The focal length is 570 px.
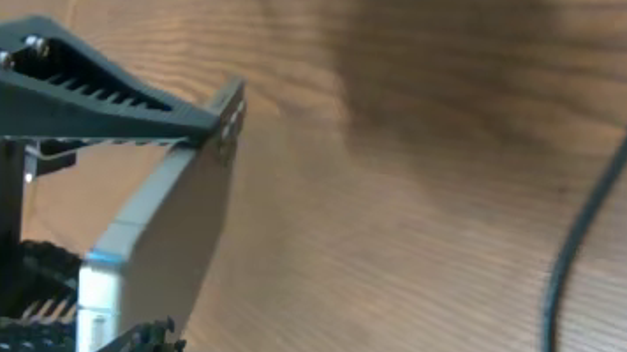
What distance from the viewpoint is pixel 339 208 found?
335mm

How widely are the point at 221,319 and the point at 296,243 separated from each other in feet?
0.328

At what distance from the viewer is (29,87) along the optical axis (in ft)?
0.518

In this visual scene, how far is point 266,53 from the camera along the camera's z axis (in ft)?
1.380

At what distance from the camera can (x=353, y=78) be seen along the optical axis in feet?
1.117

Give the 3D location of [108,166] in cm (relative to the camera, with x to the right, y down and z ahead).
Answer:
(-21.8, -1.1, 64.5)

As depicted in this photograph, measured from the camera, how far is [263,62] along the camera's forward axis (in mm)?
424

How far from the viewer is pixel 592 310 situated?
21.0 centimetres

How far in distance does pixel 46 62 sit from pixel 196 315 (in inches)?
11.76

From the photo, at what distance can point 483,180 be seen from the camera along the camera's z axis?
0.257 m

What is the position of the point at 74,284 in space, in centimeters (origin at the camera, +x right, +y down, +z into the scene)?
(-9.1, 4.2, 23.5)

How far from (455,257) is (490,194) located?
0.035m

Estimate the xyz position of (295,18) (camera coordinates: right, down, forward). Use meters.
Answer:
(-0.012, -0.110, 0.397)

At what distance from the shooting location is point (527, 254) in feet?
0.772

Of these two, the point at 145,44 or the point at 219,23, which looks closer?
the point at 219,23

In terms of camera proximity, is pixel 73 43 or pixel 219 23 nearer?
pixel 73 43

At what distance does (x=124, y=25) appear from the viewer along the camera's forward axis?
2.196ft

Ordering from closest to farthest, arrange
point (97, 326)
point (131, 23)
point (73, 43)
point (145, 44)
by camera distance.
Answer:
1. point (97, 326)
2. point (73, 43)
3. point (145, 44)
4. point (131, 23)

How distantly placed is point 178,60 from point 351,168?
273 mm

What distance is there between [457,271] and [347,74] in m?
0.141

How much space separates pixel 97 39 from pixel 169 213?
65.0 centimetres

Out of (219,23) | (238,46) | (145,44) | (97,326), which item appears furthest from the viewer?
(145,44)

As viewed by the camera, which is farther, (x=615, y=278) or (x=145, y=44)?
(x=145, y=44)
